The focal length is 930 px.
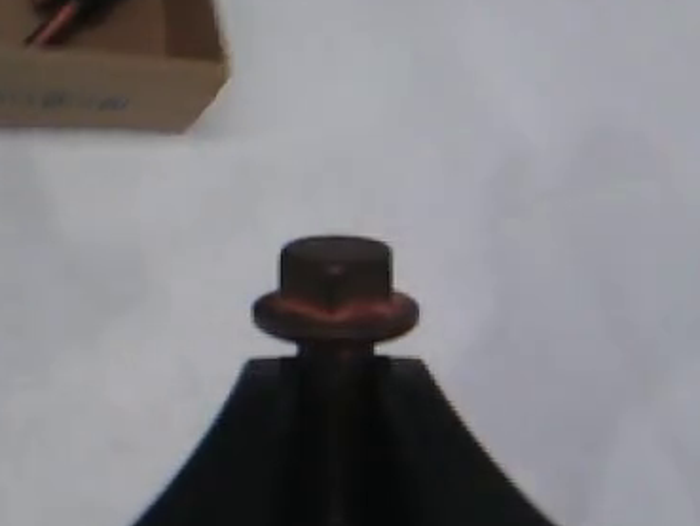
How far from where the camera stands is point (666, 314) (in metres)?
0.571

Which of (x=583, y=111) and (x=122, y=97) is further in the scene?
(x=583, y=111)

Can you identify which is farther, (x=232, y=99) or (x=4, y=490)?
(x=232, y=99)

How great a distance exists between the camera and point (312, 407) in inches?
4.30

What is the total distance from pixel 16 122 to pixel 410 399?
0.317 metres

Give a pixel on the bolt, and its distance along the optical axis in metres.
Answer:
(334, 306), 0.107 metres

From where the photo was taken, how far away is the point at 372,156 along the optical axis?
0.491 meters

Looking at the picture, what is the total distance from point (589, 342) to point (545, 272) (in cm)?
4.4

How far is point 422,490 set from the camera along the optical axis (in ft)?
0.284

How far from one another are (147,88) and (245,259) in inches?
3.61

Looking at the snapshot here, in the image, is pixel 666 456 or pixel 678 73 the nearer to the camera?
pixel 666 456

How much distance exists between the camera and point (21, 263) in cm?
36.9

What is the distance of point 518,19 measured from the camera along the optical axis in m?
0.607

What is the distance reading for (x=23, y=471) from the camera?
0.343m

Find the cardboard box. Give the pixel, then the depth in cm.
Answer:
[2, 95], 35.1 cm

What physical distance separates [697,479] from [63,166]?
1.223 feet

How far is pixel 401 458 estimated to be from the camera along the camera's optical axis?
0.093 meters

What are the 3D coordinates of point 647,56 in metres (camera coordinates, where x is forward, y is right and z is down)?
(0.671, 0.214, -0.149)

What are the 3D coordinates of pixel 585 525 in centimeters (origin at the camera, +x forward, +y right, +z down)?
(47.4, 11.4, 12.6)
